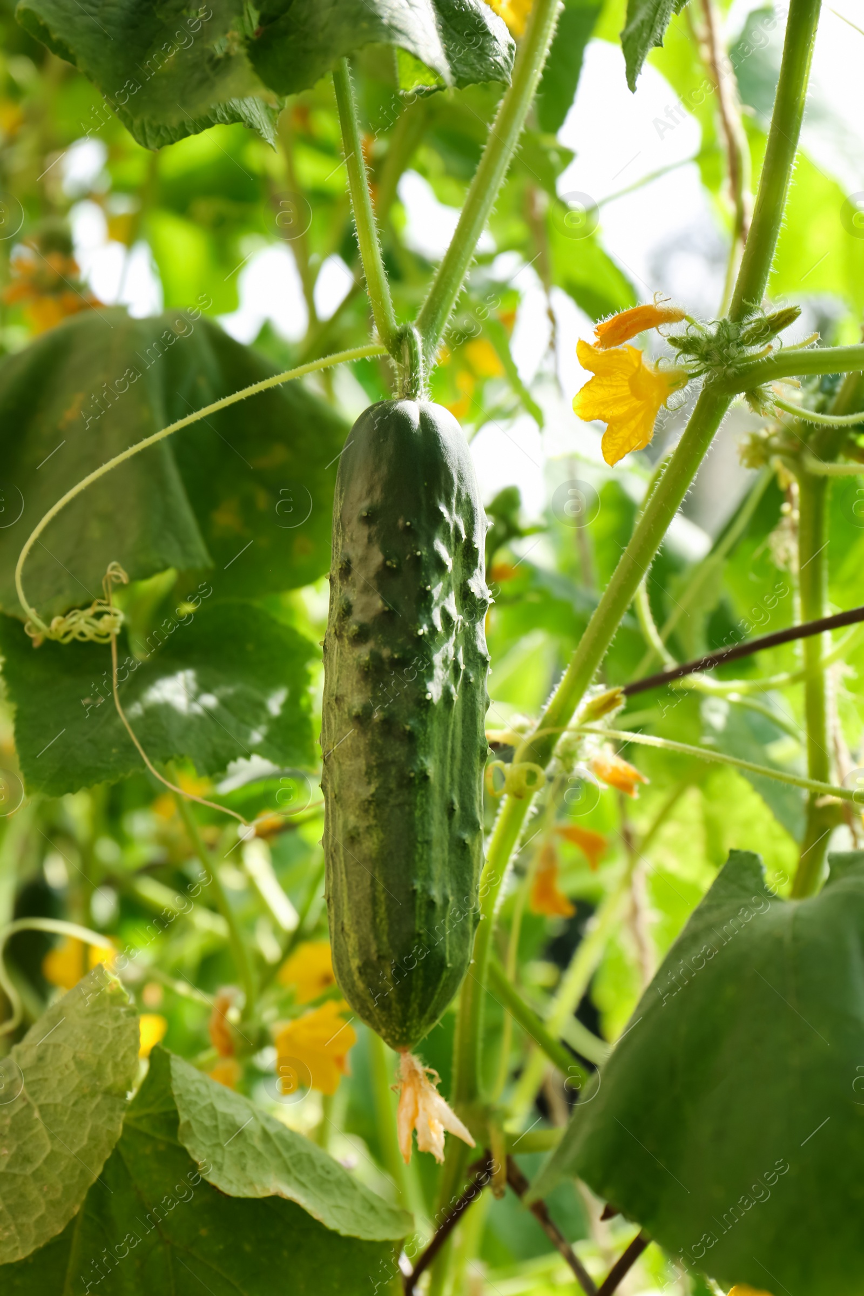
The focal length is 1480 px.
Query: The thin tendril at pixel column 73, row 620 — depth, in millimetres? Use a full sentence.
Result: Along the camera's viewing axis, the thin tendril at pixel column 73, row 620 is 340 millimeters out.
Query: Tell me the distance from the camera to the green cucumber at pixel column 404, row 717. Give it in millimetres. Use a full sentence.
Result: Judging by eye, the green cucumber at pixel column 404, row 717 is 256 millimeters from the camera.
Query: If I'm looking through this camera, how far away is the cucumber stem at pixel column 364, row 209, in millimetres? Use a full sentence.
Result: The range from the camera to the cucumber stem at pixel column 364, row 209 is 288 millimeters.
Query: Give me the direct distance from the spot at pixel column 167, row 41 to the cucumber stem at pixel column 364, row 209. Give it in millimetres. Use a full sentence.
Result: The actual distance between the spot at pixel column 167, row 41 and the cucumber stem at pixel column 364, row 209 is close to 48 millimeters.
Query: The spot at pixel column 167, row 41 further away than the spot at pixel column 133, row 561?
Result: no
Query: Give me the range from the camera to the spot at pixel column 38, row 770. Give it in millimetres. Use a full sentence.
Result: The depth of the spot at pixel column 38, row 770 is 321 millimeters.
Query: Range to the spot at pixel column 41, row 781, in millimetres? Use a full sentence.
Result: The spot at pixel column 41, row 781 is at a depth of 317 millimeters.
